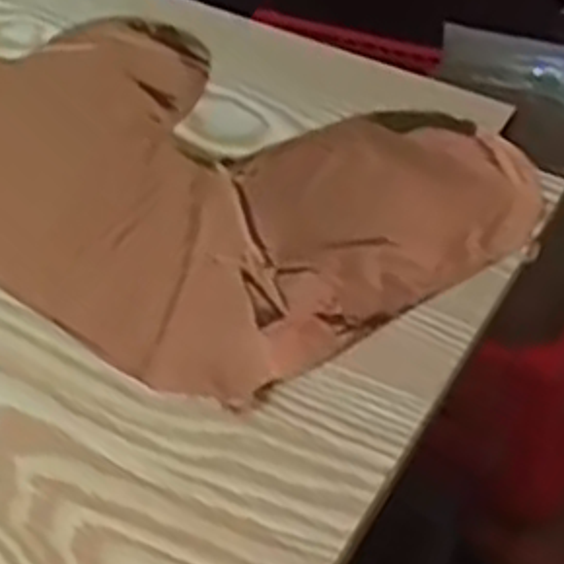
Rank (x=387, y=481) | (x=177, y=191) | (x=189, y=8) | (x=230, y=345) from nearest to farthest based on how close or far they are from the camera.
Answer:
(x=387, y=481)
(x=230, y=345)
(x=177, y=191)
(x=189, y=8)

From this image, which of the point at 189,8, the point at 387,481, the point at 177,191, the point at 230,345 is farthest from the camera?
the point at 189,8

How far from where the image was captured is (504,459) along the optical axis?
801 mm

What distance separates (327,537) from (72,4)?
370 mm

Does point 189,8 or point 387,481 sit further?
point 189,8

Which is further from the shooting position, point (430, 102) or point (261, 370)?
point (430, 102)

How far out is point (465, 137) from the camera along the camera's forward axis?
57.1 centimetres

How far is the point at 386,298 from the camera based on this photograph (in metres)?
0.477

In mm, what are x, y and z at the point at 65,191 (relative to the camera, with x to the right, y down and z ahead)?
(-105, -44, 535)

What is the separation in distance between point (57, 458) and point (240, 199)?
15.3 centimetres

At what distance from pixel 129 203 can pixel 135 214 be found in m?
0.010

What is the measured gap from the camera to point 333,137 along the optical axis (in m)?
0.547

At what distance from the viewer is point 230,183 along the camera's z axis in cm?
52.0

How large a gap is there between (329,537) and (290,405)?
59 millimetres

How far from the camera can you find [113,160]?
54.7 centimetres

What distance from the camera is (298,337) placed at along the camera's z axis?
46.0cm

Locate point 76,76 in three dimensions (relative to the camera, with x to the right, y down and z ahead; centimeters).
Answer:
(-10.8, -10.8, 58.0)

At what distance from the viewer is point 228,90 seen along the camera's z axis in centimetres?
58.3

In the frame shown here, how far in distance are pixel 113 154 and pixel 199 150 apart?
4.3 cm

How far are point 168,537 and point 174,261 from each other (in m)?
0.141

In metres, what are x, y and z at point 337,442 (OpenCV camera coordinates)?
(0.020, 0.060, 0.423)

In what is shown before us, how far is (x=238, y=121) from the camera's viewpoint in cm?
56.8
